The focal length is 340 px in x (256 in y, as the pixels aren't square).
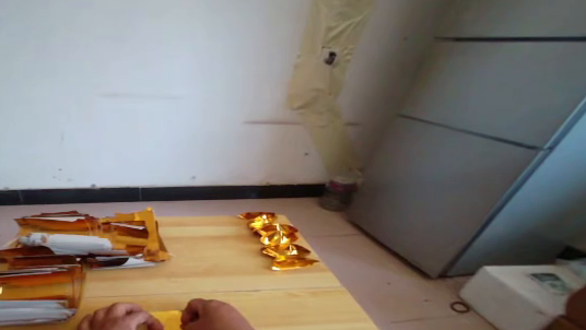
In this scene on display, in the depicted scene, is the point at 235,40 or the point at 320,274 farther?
the point at 235,40

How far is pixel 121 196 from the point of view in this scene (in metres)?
1.690

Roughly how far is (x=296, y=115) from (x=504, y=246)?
114.0 cm

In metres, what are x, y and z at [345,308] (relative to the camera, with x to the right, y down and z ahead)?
(0.086, 0.307, 0.565)

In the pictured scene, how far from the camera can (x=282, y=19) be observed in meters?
1.597

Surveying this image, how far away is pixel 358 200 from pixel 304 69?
949 millimetres

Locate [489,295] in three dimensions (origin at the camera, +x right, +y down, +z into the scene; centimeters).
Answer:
(63.6, 59.2, 131.9)

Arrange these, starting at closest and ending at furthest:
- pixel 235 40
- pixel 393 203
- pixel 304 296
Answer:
pixel 304 296 → pixel 235 40 → pixel 393 203

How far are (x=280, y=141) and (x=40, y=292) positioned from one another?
1.529 m

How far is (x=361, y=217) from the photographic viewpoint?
6.532 ft

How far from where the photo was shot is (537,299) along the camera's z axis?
1230mm

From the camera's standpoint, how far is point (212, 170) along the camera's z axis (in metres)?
1.774

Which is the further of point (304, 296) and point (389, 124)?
point (389, 124)

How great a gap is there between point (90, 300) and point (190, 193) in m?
1.502

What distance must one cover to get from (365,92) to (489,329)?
4.391 feet

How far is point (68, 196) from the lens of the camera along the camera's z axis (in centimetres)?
157.9

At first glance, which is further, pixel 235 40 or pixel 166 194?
pixel 166 194

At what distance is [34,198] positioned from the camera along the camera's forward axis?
58.51 inches

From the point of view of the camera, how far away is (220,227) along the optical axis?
0.731 metres

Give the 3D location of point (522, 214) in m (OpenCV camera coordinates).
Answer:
(0.790, 0.256, 1.508)

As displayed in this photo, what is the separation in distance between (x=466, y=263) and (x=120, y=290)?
1.515 m

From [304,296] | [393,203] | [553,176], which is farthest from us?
[393,203]

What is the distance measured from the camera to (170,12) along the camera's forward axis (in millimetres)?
1438
